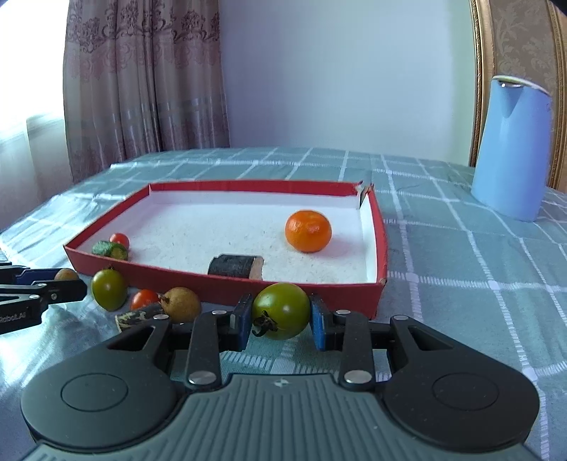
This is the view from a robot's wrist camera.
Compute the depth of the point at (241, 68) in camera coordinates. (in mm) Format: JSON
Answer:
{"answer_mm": 1182}
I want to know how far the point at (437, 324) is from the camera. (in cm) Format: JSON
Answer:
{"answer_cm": 17}
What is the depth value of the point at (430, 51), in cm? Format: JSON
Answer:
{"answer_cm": 72}
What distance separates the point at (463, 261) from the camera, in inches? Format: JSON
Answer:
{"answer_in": 9}
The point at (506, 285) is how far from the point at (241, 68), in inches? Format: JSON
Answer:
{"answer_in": 56}
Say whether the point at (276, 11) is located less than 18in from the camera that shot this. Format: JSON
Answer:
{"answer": false}
